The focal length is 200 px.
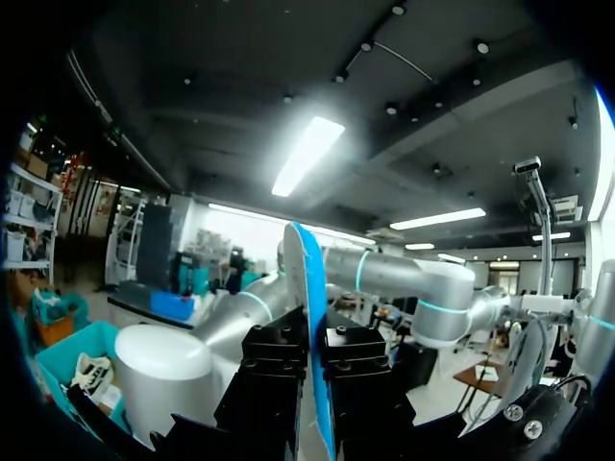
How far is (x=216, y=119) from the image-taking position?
2350 millimetres

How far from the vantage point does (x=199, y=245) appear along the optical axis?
4631mm

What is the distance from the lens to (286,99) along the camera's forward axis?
80.43 inches

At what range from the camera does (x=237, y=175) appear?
4205 millimetres

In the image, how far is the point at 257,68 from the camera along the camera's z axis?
62.39 inches

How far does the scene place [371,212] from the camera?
4915 mm

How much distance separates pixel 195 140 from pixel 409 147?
3.557m

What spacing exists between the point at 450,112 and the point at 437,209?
2.898 metres

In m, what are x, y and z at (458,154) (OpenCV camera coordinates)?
(2.068, -1.166, 2.167)

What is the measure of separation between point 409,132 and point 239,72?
2028 millimetres

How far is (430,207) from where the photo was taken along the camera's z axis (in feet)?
12.424

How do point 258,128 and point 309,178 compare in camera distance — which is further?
point 309,178

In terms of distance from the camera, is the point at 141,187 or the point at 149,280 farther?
the point at 141,187

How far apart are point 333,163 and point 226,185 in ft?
9.969

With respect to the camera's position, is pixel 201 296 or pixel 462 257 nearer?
pixel 201 296

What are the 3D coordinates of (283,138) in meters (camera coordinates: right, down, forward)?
(-0.434, -1.441, 2.745)

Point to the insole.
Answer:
[306, 279]

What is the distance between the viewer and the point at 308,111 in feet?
7.296
